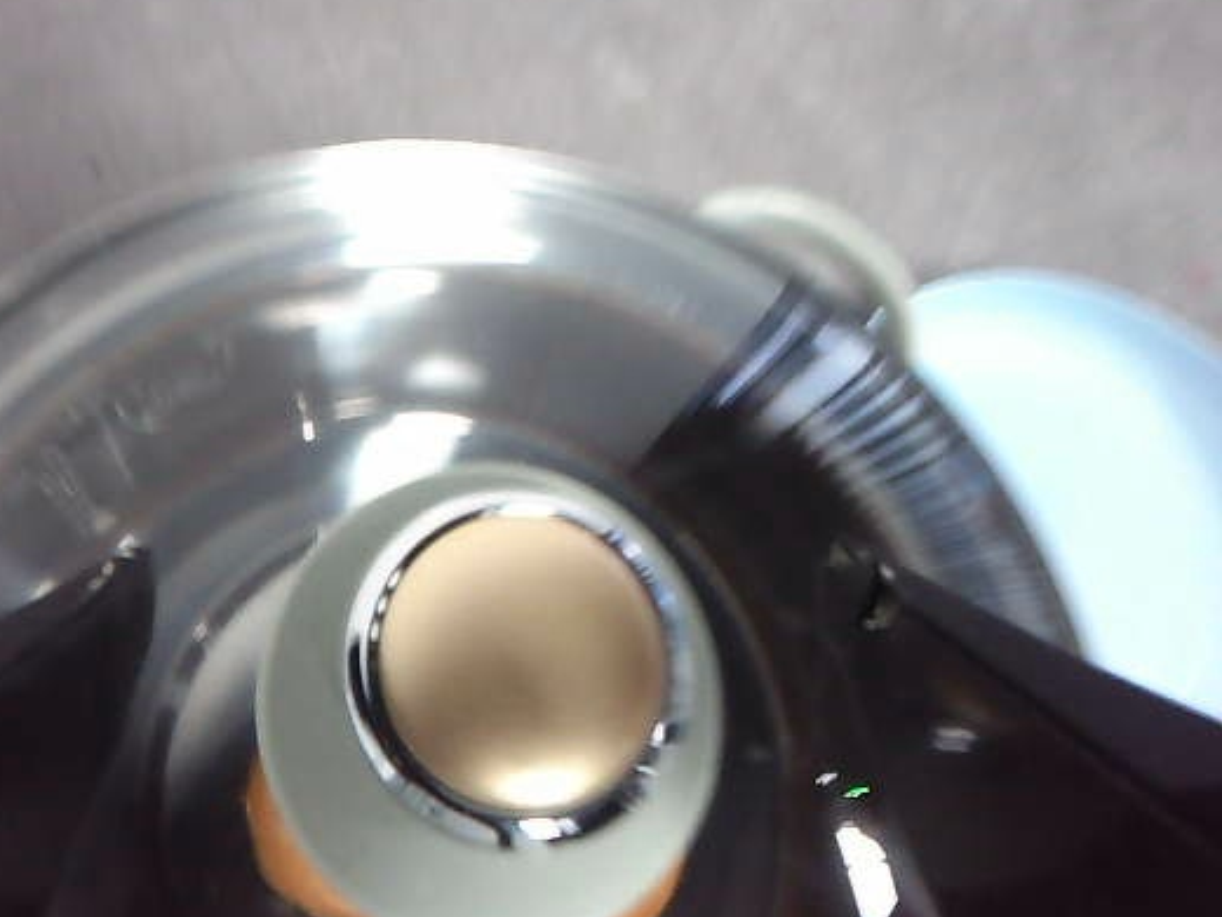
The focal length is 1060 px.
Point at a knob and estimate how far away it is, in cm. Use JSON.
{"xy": [520, 678], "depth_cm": 14.5}
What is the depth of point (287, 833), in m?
0.152
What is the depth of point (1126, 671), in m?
0.353
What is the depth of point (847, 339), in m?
0.241
